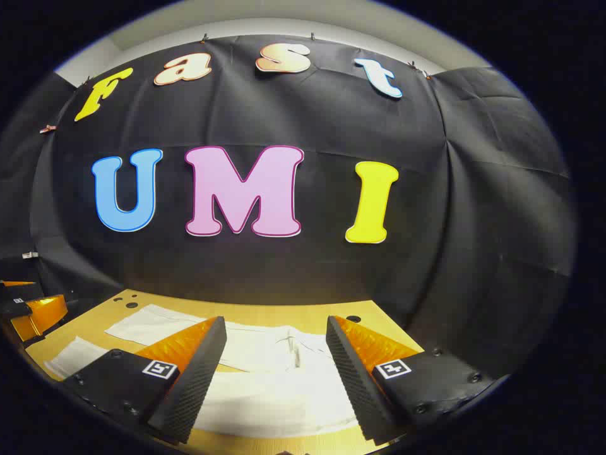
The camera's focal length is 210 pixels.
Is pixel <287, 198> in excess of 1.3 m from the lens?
no
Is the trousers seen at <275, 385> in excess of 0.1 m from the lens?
yes
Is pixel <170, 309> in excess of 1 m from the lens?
no
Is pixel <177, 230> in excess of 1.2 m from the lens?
no
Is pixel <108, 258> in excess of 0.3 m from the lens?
yes
